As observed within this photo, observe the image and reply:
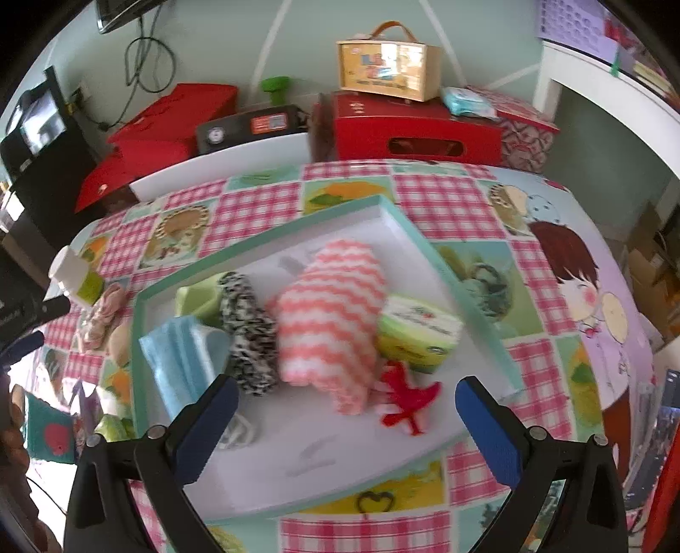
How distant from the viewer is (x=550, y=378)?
0.173 m

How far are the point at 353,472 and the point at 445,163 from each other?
41.6cm

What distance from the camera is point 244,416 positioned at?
181 mm

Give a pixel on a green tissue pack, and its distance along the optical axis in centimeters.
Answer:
(418, 336), 14.3 centimeters

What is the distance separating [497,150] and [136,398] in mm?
667

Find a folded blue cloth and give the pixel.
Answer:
(178, 362)

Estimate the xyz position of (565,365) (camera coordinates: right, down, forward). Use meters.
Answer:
(0.208, 0.061, 0.176)

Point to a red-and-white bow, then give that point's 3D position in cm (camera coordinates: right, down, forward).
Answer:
(403, 399), at (3.9, 6.5, 16.0)

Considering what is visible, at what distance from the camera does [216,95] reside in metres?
0.419

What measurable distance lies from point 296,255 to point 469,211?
218 mm

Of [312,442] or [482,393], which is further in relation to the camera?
[312,442]

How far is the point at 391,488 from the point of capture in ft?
0.490

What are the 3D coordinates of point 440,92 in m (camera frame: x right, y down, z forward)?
(0.211, -0.460, 0.412)

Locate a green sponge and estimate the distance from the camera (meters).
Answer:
(197, 297), 0.189 meters

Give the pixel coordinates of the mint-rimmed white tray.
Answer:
(432, 401)

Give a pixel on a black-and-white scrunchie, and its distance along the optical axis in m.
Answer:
(251, 332), 0.166 m

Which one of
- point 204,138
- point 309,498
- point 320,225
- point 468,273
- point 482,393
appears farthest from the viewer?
point 204,138

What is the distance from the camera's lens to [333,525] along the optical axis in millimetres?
136

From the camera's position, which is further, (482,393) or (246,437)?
(246,437)

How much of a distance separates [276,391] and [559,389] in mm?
249

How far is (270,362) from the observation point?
0.170 metres

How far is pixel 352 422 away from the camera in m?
0.176

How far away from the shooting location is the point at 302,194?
0.319 m
